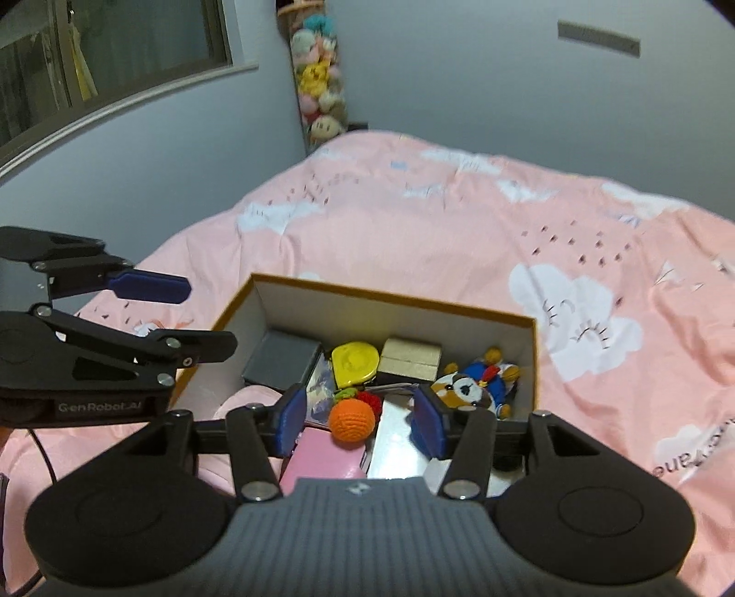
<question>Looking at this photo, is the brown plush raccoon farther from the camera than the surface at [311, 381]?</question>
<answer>No.</answer>
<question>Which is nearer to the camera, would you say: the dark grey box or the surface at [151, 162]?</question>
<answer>dark grey box</answer>
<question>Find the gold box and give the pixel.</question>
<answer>[410, 355]</answer>
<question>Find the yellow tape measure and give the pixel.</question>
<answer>[354, 363]</answer>
